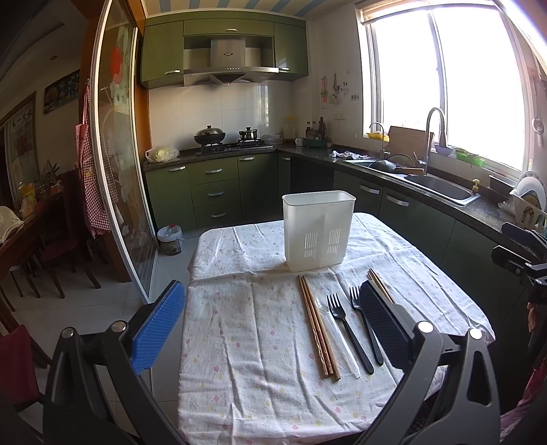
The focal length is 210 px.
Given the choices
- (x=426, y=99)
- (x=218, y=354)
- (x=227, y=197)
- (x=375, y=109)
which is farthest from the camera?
(x=227, y=197)

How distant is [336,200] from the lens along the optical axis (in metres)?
0.445

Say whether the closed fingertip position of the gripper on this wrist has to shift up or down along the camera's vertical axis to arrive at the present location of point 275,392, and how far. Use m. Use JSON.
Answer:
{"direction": "down", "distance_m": 0.190}

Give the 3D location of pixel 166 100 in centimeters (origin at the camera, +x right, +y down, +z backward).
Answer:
(-116.3, -137.4, -182.3)

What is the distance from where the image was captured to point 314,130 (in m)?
1.989

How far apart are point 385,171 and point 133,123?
1.882m

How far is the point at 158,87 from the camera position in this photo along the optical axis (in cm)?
169.7

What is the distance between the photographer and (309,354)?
0.271 metres

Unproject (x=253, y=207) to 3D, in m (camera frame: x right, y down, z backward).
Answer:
(-0.189, -0.174, -2.177)

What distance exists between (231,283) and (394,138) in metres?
1.511

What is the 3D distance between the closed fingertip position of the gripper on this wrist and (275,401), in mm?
210

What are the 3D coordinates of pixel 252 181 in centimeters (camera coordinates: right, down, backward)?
(-19.0, -41.8, -204.5)

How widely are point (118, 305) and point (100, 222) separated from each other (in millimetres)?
614

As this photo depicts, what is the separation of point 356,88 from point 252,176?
1.313 meters

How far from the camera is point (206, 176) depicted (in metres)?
1.847

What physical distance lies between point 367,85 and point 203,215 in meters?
1.974

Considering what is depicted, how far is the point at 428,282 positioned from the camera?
14.68 inches

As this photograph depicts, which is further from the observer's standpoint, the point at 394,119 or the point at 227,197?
the point at 227,197

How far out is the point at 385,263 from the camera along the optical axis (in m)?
0.456

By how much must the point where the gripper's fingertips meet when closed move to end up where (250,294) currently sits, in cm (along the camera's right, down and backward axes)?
(-4.1, 10.2, -26.5)

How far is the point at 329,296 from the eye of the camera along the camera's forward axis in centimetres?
37.7

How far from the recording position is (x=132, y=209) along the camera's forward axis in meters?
1.261

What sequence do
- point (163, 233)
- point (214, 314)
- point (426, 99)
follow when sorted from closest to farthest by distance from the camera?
point (214, 314) < point (426, 99) < point (163, 233)

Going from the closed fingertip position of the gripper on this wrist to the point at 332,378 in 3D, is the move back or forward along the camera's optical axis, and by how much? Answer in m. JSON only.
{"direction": "forward", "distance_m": 0.099}

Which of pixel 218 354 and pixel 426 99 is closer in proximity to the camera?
pixel 218 354

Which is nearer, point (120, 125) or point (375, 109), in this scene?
point (120, 125)

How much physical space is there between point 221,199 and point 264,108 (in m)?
1.259
